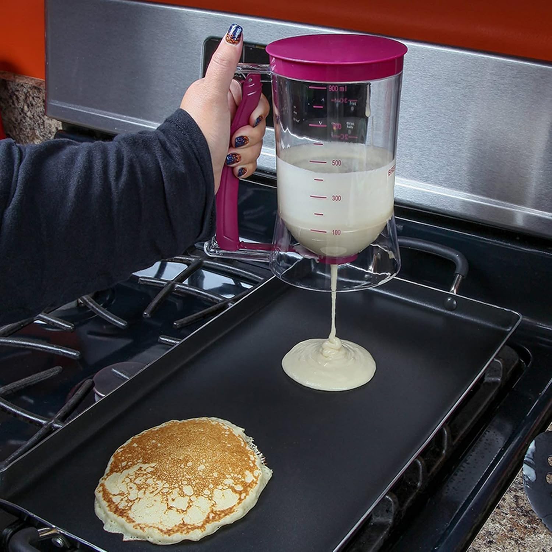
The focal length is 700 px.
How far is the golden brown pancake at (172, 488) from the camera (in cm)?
67.8
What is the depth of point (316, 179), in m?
0.670
